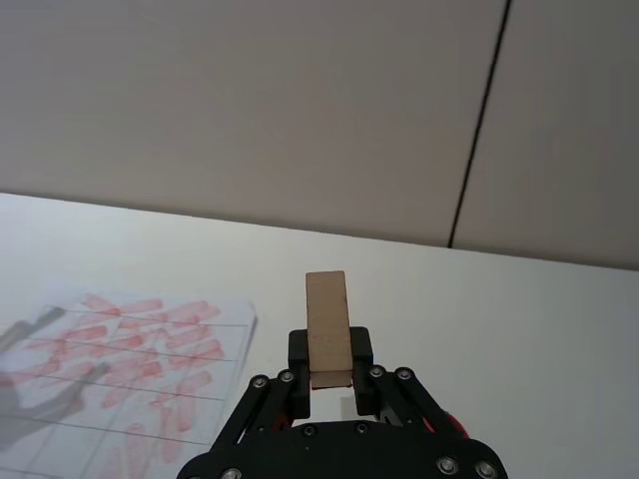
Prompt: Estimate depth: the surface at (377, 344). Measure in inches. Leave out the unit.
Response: 13.0

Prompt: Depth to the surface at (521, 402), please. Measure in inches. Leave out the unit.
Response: 11.4

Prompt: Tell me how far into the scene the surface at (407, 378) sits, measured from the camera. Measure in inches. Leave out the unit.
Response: 5.7

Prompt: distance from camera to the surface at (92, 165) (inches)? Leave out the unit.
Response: 18.7

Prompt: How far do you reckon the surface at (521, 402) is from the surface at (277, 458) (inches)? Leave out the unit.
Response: 10.1

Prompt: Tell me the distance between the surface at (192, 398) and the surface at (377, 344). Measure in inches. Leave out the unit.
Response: 6.1

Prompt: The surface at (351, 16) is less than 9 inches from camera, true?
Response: No

